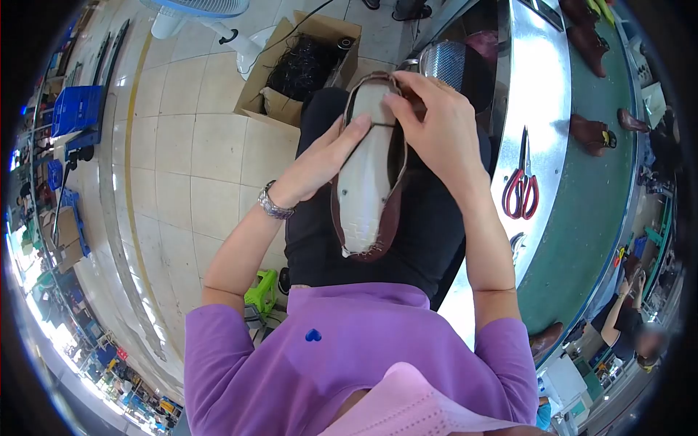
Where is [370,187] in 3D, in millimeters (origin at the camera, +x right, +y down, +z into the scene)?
(23, -38, 258)

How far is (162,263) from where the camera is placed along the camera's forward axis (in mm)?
1381

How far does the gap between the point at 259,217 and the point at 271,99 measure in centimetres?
72.3

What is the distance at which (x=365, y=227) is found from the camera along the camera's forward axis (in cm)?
28.0

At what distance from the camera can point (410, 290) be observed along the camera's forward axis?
1.295 feet

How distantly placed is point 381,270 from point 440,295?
0.583 ft

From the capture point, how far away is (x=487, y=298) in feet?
0.833

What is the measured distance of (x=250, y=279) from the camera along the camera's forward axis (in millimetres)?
304

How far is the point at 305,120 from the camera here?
0.370 metres

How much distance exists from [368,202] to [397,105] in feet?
0.384

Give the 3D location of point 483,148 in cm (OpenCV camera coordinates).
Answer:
(26.6, -14.3, 36.9)

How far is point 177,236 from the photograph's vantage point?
4.164 ft

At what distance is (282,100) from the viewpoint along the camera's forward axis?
74.9cm

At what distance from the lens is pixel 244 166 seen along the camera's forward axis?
3.661ft

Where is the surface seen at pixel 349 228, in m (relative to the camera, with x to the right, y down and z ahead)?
(0.000, 0.010, 0.283)
